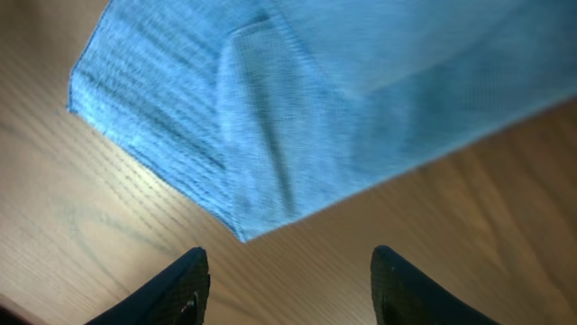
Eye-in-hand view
<question>Sideways adjustment for the blue cloth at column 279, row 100?</question>
<answer>Left 0.4 centimeters.</answer>
<question>Teleop check — nudging the hand 6 centimeters forward, would it still be short of the blue cloth? Return a boolean.</question>
<answer>True</answer>
